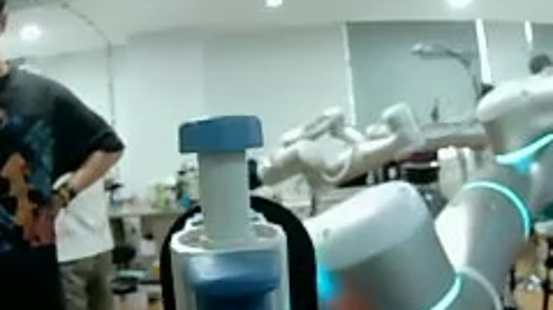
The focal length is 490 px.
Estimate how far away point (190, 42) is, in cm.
516.7
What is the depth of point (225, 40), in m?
5.155
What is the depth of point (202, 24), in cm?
491.0
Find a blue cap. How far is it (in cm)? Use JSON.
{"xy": [232, 130], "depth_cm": 9.7}
